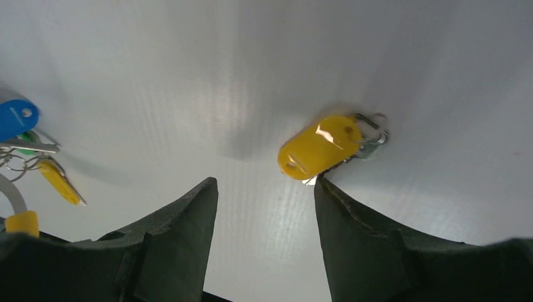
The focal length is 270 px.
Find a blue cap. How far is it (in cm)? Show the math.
Position in the image: (16, 118)
Edges: (19, 99), (19, 134)
Size in pixels = 134 - 99 = 35 px
Real size ≈ 2.4 cm
Depth = focal length × real size / size in pixels = 270 × 2.4 / 35 = 18.5 cm
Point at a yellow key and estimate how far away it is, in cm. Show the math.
Position in the image: (60, 182)
Edges: (42, 159), (80, 204)
Size in pixels = √((80 - 42)² + (204 - 159)²) = 59 px
Real size ≈ 5.1 cm
Depth = focal length × real size / size in pixels = 270 × 5.1 / 59 = 23.3 cm
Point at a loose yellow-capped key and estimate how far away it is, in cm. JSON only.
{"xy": [320, 146], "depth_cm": 12.8}
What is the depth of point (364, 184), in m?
0.142
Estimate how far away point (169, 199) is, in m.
0.202
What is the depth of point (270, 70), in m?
0.121
